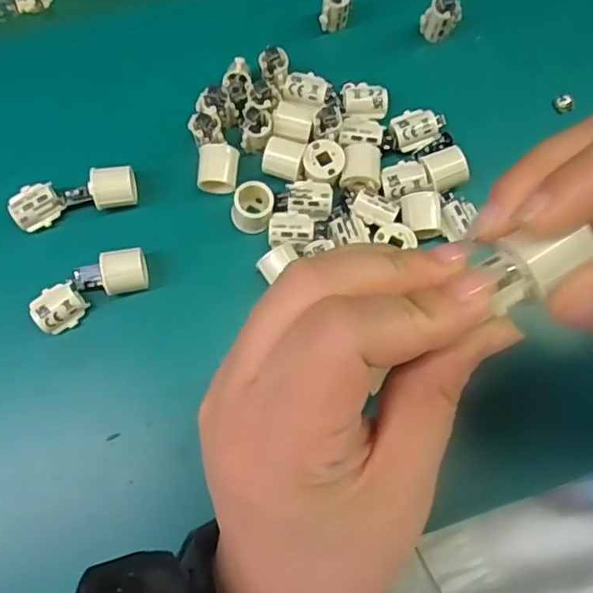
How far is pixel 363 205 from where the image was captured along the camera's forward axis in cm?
28.6

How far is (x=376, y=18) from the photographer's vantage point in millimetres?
340

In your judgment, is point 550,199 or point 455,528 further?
point 455,528

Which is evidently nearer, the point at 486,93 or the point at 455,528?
the point at 455,528

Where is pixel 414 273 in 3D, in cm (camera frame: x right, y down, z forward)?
(3.0, -0.6, 15.2)

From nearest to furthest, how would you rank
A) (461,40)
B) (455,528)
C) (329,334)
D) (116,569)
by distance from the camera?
1. (329,334)
2. (116,569)
3. (455,528)
4. (461,40)

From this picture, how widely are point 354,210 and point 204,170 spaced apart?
0.07 metres

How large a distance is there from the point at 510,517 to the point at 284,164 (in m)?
0.20

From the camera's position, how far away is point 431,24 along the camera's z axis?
0.31m

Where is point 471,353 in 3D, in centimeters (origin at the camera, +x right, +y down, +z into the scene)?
(4.6, 1.5, 15.6)

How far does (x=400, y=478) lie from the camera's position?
15.5cm

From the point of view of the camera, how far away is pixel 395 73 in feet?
1.12

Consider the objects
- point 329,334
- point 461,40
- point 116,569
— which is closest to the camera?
point 329,334

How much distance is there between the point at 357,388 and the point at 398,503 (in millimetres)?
42

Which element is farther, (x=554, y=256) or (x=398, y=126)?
(x=398, y=126)

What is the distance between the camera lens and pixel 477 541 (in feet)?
0.89

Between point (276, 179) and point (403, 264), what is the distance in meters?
0.15

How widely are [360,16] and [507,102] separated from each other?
101 millimetres

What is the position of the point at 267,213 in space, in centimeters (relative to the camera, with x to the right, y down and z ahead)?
(-1.4, -4.0, 28.6)

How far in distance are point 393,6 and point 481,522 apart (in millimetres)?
281

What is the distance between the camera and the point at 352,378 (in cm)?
13.2

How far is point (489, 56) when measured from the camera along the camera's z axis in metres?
0.35

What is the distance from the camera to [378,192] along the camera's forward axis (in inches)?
11.45
